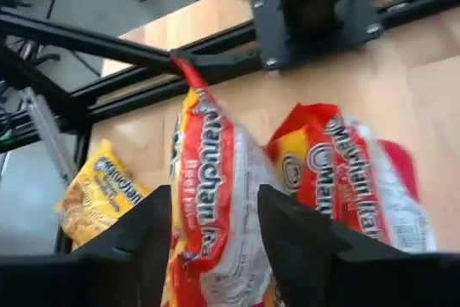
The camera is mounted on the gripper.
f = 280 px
Prompt: Judging by the photo, is the yellow Maruchan packet at column 104, row 193 left of the gripper fingertips or right of them?
Response: Left

Prompt: Please say whether the yellow Maruchan packet at column 104, row 193 appears left or right of the red Maruchan packet at column 206, row 175 in the photo.
Response: Left

Prompt: The red Maruchan packet at column 206, row 175 is the goal; which way does the yellow Maruchan packet at column 104, row 193 move relative to the camera: farther or closer?
Response: Closer

